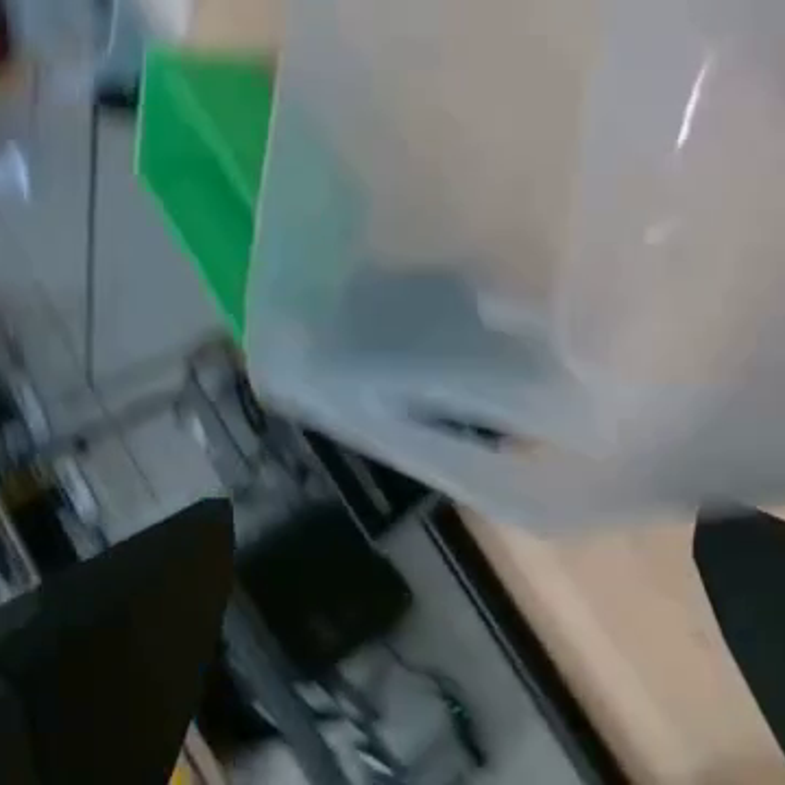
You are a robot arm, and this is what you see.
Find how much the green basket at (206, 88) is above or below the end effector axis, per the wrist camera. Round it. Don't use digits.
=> up by eight centimetres
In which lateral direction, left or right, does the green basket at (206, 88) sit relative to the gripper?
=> left
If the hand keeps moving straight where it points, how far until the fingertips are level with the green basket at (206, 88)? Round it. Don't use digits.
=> thirty-three centimetres
